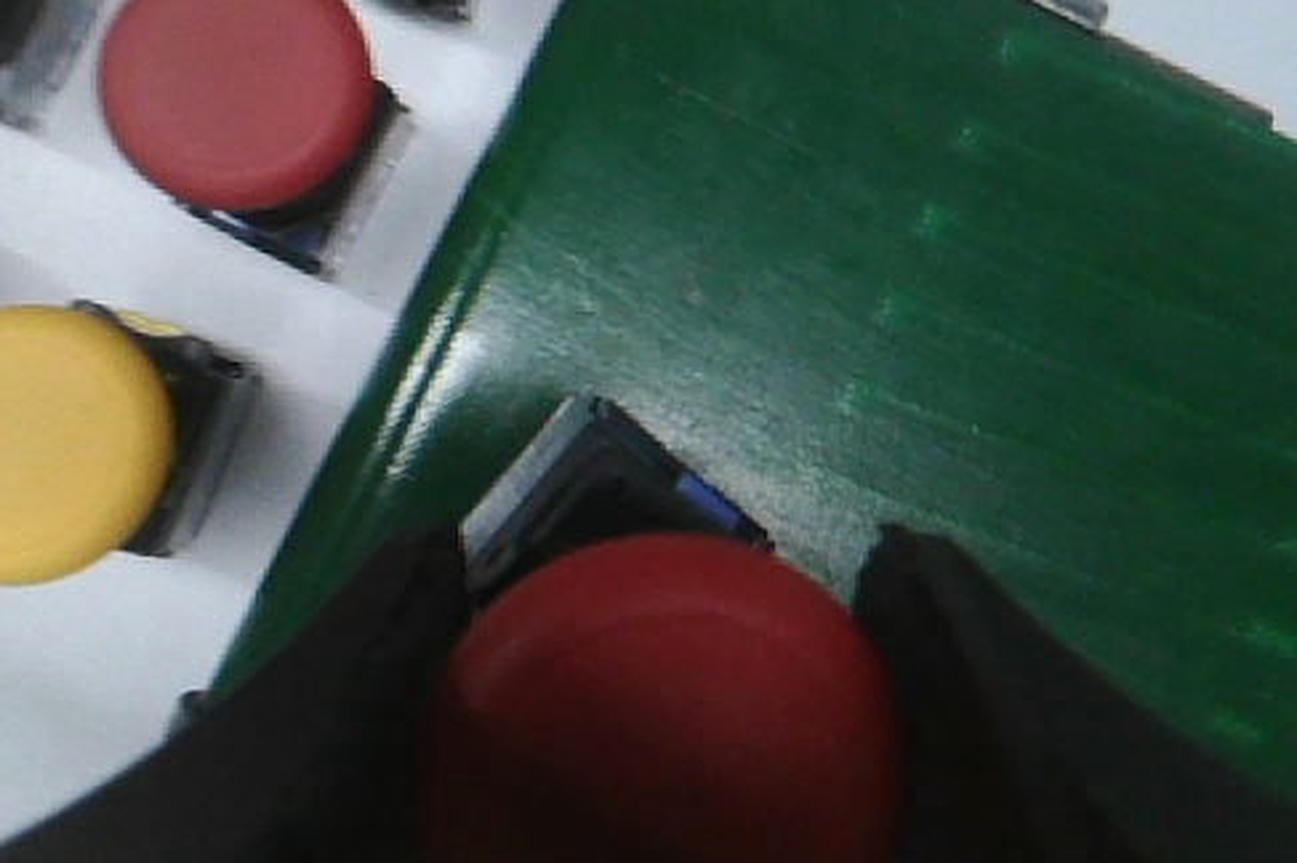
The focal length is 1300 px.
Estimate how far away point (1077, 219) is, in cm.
20.3
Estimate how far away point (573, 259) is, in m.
0.193
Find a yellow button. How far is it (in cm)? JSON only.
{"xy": [25, 454], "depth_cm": 17.7}
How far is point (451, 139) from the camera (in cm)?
26.0
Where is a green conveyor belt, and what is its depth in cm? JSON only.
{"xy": [912, 254], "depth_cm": 20.0}
